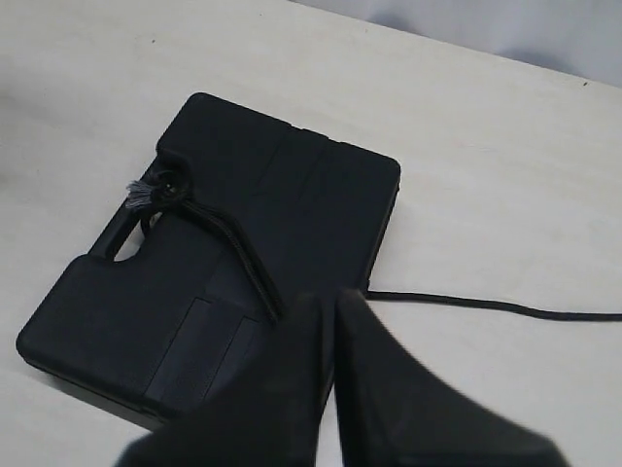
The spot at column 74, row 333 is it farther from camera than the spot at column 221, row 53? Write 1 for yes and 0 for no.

0

